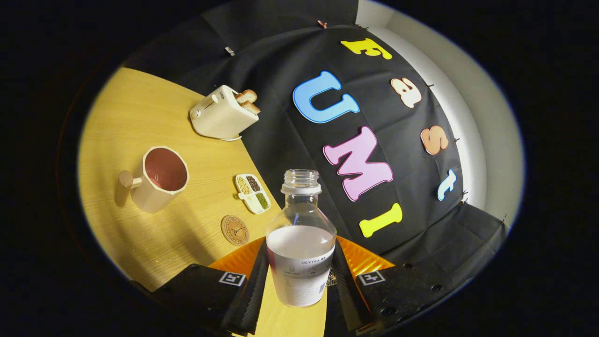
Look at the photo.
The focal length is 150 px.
Q1. Need the farther of the round coaster at column 235, row 230 and the bottle at column 301, row 243 from the camera.
A1. Of the round coaster at column 235, row 230 and the bottle at column 301, row 243, the one farther from the camera is the round coaster.

Q2. Any idea how far the toaster at column 223, row 113 is from the bottle at column 301, row 243?
A2. The distance separating the toaster at column 223, row 113 and the bottle at column 301, row 243 is roughly 42.4 cm.

Q3. If you measured straight from the round coaster at column 235, row 230 to the point at column 295, row 239 with a ruler, what would you get?
A3. Measured point to point, the round coaster at column 235, row 230 and the point at column 295, row 239 are 26.2 cm apart.

Q4. the point at column 317, row 167 further than 200 cm from cam
Write 1 for yes and 0 for no.
A4. 0

Q5. how far the point at column 344, row 122 from the point at column 263, row 107
A5. The distance of the point at column 344, row 122 from the point at column 263, row 107 is about 42.3 cm.

Q6. Work out whether the toaster at column 223, row 113 or the point at column 263, row 107 is the more distant one.
A6. Comparing the toaster at column 223, row 113 with the point at column 263, row 107, the object at greater depth is the point at column 263, row 107.

